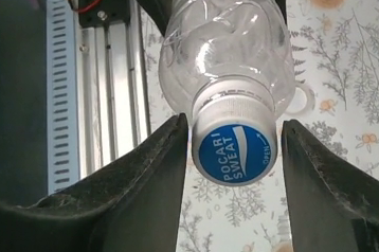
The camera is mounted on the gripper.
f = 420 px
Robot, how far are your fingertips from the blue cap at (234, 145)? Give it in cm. 1.2 centimetres
